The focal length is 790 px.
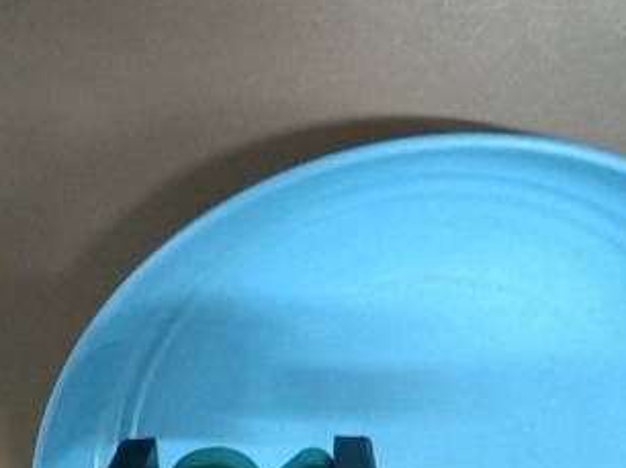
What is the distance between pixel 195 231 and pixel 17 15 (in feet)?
0.208

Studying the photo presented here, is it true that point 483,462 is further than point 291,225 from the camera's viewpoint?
Yes

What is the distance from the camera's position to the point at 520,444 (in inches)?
8.20

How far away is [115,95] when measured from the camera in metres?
0.177

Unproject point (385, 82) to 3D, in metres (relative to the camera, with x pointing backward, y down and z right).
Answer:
(-0.179, -0.035, 0.016)

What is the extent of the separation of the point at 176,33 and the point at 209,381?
8.4 centimetres

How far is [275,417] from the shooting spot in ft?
0.660

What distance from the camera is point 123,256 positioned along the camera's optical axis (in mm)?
191

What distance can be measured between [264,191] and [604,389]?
4.15 inches

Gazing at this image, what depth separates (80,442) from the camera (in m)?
0.189

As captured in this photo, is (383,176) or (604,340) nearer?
(383,176)

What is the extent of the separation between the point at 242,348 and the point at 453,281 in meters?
0.053

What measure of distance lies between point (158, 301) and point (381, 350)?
0.183ft

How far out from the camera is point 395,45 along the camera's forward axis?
17.6cm

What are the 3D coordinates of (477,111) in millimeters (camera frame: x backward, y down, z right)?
(-183, -28, 38)

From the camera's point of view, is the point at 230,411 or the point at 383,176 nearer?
the point at 383,176

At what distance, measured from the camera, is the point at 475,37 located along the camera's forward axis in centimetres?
17.7

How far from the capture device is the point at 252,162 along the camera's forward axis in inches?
7.25

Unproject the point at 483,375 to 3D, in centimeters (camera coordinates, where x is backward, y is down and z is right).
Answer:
(-20.1, 3.5, 4.2)

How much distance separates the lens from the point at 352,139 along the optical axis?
18.4 centimetres

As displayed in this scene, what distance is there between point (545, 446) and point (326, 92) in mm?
108
